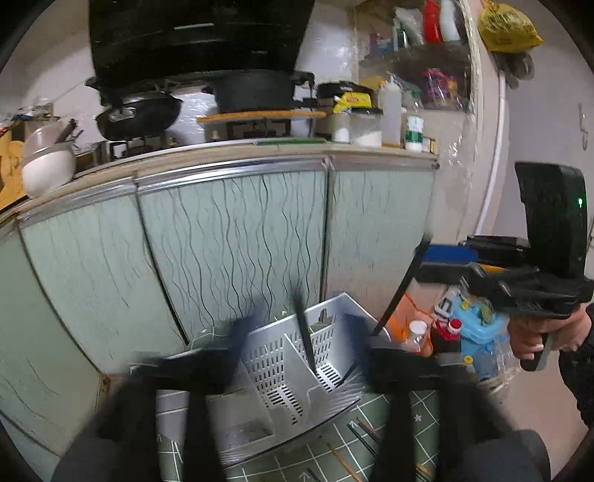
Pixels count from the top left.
<question>How much distance separates the camera from pixel (x=436, y=74) (centimeters)?</question>
<answer>56.7 cm.</answer>
<question>How much distance separates the camera from pixel (x=419, y=211) (centimeters)?</question>
<answer>71.2 cm.</answer>
<question>How much distance separates the camera from pixel (x=355, y=419) (centimeters)?</question>
<answer>26.1 cm.</answer>
